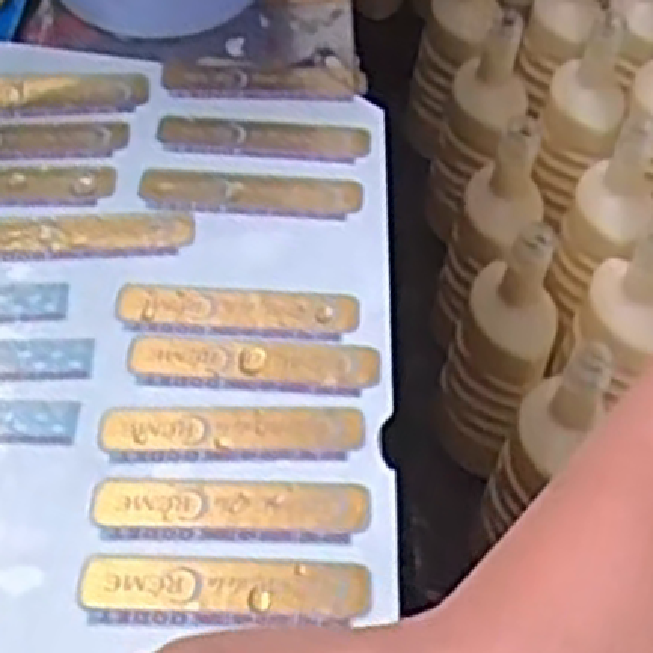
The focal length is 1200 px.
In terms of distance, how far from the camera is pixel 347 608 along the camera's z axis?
399 millimetres

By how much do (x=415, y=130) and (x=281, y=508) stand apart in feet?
2.97

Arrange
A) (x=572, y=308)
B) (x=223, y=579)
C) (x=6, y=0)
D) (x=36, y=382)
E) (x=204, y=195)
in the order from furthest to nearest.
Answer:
1. (x=572, y=308)
2. (x=6, y=0)
3. (x=204, y=195)
4. (x=36, y=382)
5. (x=223, y=579)

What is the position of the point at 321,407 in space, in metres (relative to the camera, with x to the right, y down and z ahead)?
(-0.002, 0.030, 0.445)

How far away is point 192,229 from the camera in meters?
0.49

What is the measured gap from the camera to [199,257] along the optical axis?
0.48 m

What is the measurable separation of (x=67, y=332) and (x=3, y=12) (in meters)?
0.18

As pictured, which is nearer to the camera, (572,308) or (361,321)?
(361,321)

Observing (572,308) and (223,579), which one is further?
(572,308)

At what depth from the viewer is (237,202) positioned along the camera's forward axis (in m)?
0.51

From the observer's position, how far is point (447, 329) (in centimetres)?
106.7

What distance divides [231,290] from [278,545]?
0.11 m

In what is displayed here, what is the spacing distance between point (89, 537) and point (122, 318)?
0.09 meters

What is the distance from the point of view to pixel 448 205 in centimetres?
113.7

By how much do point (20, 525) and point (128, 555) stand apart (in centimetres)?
3.9

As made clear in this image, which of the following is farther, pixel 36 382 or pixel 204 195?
pixel 204 195

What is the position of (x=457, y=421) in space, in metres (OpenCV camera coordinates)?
(0.110, 0.079, 1.009)

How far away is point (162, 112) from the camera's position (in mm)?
532

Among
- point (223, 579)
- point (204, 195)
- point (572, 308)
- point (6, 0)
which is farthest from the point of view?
point (572, 308)

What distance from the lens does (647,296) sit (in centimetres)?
91.7

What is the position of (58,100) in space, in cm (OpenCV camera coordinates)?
(-11.9, -10.1, 53.4)

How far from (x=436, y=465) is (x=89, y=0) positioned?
23.06 inches

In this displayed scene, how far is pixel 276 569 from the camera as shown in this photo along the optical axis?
40.6 cm
